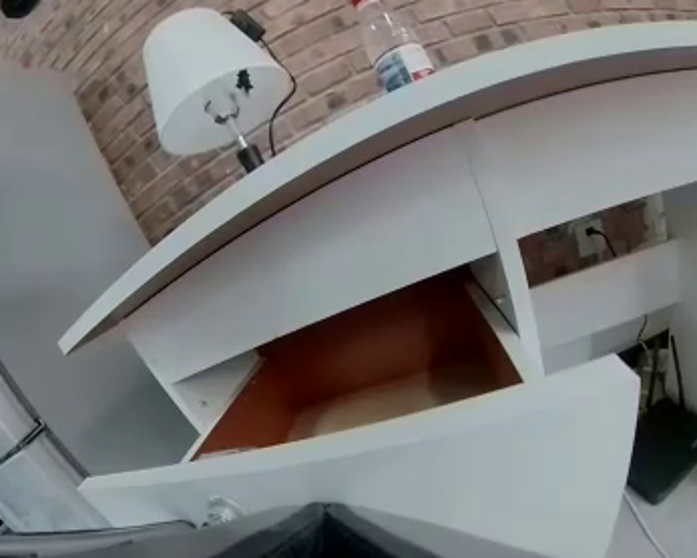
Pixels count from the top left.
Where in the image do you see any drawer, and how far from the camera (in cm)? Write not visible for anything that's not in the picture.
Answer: x=372, y=366, 35.3 centimetres
